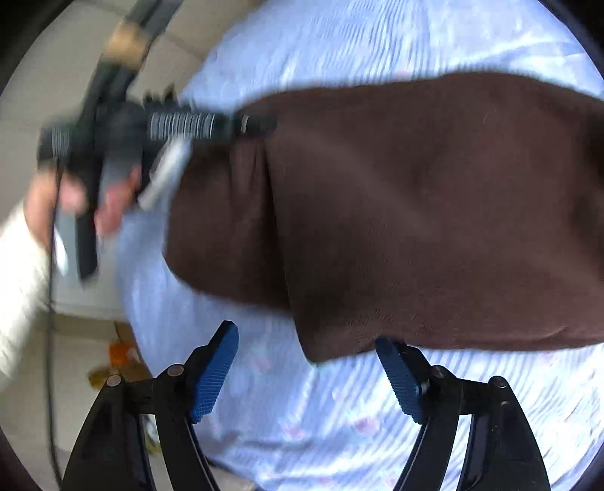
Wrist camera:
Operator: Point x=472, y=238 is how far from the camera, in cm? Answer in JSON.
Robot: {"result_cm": 11.2}
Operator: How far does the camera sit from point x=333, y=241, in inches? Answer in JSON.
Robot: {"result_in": 5.6}
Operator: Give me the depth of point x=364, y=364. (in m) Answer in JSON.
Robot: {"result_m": 0.144}
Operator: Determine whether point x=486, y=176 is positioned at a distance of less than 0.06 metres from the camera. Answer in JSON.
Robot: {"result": false}
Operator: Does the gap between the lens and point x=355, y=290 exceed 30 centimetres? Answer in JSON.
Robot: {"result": false}
